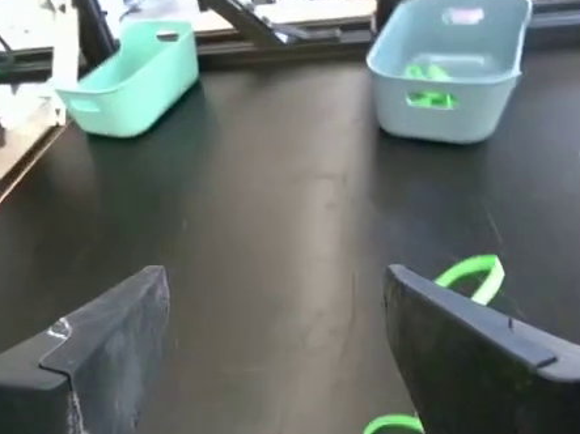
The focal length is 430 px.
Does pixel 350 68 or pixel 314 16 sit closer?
pixel 350 68

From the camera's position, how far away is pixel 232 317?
0.25 meters

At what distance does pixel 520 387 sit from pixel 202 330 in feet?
0.68

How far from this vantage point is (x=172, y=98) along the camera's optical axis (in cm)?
44.4

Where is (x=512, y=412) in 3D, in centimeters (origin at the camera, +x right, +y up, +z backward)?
(3.3, -2.9, -6.7)

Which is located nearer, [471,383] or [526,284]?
[471,383]

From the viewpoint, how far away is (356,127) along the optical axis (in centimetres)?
38.0

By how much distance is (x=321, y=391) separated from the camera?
0.715 feet

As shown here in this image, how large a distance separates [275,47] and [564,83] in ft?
0.91

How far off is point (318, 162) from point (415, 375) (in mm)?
270

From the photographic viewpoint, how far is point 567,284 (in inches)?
9.83

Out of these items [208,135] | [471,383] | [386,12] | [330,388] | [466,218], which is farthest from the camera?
[386,12]

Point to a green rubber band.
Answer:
(473, 267)

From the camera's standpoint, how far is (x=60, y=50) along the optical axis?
460 mm

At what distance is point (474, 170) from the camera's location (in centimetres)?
32.4

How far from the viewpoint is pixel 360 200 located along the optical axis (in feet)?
1.03

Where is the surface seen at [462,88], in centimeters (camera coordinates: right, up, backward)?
(11.6, 8.7, -30.5)

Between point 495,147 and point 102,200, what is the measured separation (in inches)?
12.38
